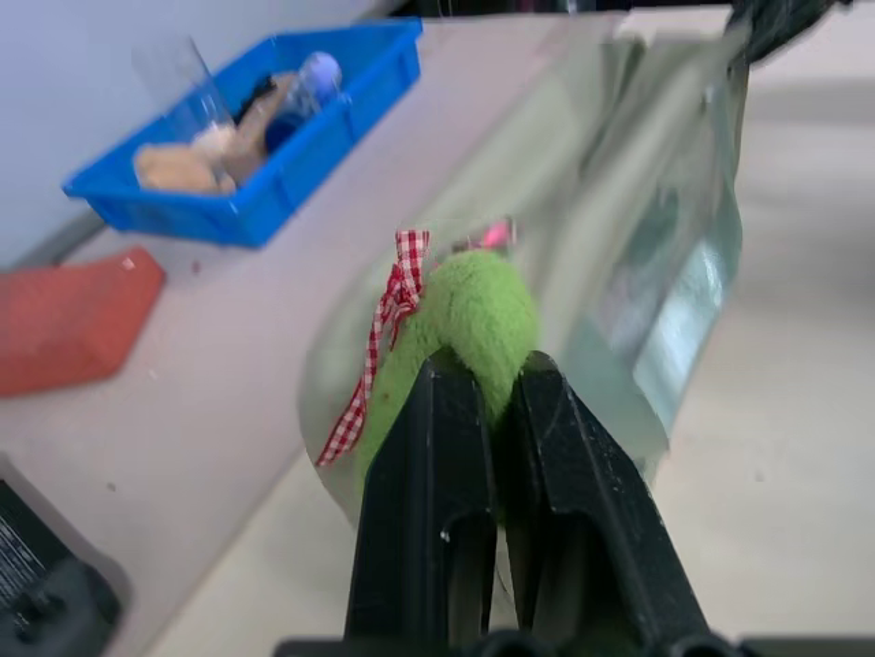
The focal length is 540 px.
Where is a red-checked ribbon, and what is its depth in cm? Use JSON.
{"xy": [398, 294], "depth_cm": 11.3}
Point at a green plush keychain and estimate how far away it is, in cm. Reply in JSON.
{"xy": [470, 314], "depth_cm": 8.7}
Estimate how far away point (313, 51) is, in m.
0.663
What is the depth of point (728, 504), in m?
0.238
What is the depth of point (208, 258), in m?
0.476
